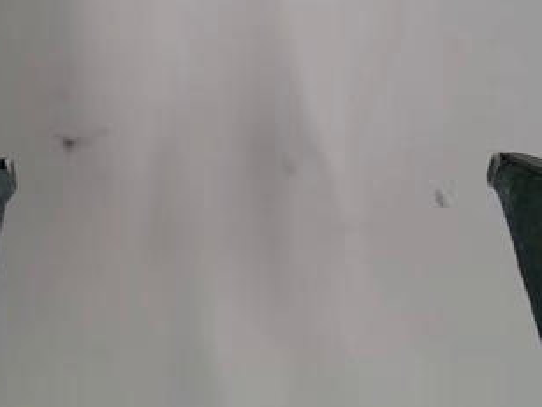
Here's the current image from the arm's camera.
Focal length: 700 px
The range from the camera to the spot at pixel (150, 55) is 187 mm.
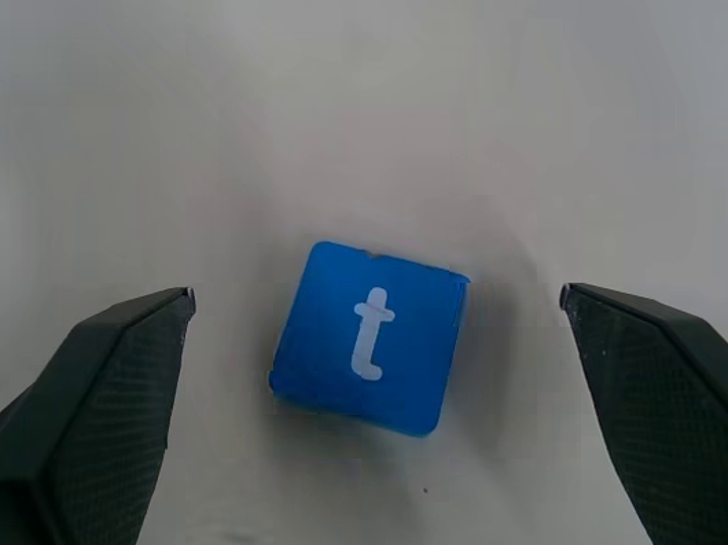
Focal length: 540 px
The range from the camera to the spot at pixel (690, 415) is 67 mm.
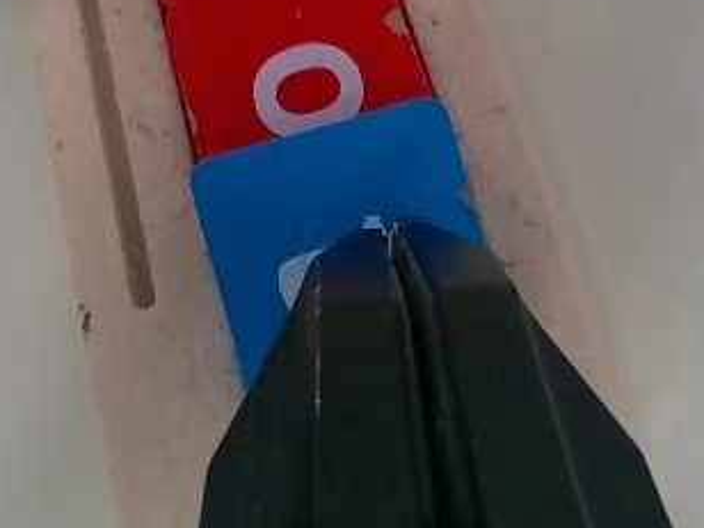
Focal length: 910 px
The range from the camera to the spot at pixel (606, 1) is 138 mm.
